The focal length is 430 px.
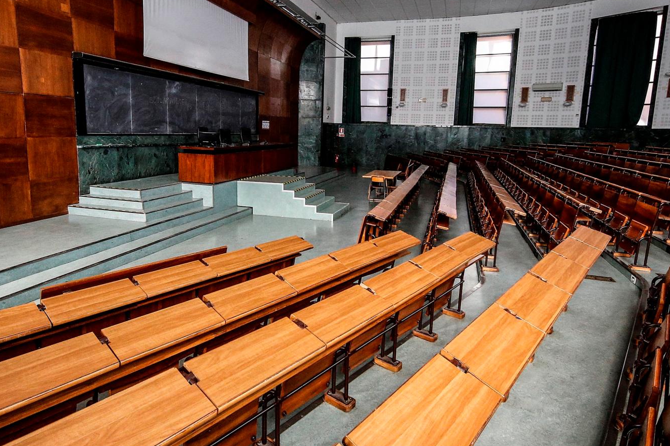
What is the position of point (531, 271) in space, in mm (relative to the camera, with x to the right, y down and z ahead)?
(1255, 314, 2931)

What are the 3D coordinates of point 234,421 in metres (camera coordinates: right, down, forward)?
(-0.43, 0.83, 1.76)

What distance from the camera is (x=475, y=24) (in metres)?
13.5

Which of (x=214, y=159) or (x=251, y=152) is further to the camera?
(x=251, y=152)

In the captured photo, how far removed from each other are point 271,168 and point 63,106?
4175mm

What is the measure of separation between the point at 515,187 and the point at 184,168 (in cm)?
527

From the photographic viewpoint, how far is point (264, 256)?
3.12 m

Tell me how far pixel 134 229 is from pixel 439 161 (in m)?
9.00

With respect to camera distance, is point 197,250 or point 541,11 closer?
point 197,250

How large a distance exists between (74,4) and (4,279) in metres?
4.13

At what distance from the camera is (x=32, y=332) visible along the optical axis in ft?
5.57

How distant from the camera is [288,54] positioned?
38.6 ft

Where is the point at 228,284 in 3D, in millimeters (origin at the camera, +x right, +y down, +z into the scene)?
(-771, 436, 2978)

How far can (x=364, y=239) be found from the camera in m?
4.22

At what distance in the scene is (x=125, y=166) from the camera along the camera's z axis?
661 cm

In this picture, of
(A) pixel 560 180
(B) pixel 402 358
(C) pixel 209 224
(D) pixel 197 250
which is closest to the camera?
(B) pixel 402 358

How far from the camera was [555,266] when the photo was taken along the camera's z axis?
3065 millimetres

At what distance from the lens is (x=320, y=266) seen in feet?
9.24

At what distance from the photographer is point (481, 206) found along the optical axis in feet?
20.0

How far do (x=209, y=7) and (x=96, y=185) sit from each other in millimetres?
4273

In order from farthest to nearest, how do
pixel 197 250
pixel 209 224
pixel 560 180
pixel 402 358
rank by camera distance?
pixel 560 180 > pixel 209 224 > pixel 197 250 > pixel 402 358

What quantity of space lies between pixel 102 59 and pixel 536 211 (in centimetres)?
614
